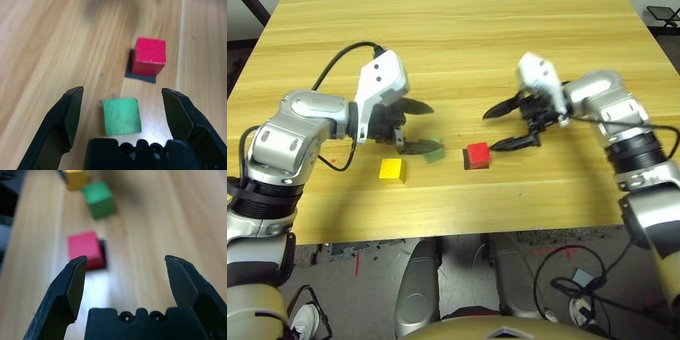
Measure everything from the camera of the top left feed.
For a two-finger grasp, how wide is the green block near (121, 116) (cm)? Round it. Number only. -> 4
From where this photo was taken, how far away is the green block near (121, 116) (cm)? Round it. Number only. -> 15
